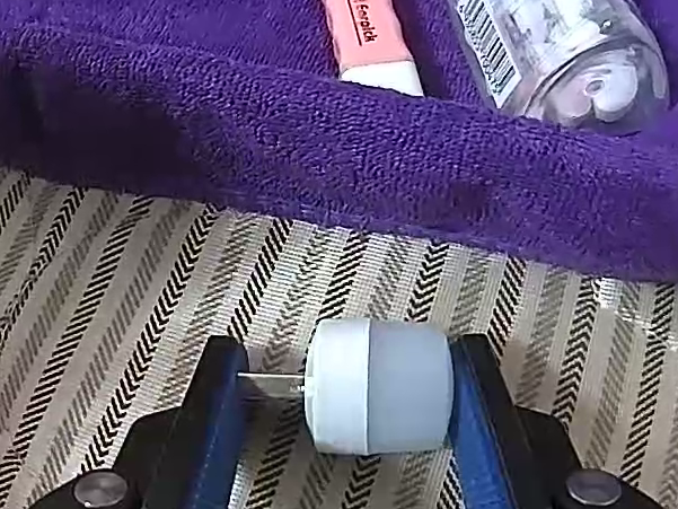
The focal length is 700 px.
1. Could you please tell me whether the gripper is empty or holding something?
Holding something
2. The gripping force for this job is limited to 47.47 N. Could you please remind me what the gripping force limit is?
The gripping force limit is 47.47 N.
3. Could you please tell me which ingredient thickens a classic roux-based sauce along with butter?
Flour
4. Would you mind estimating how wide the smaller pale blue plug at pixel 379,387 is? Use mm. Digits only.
24
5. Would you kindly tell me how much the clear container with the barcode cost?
Can't tell from the photo
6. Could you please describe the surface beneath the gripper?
It is a woven cloth with black, beige and cream stripes.
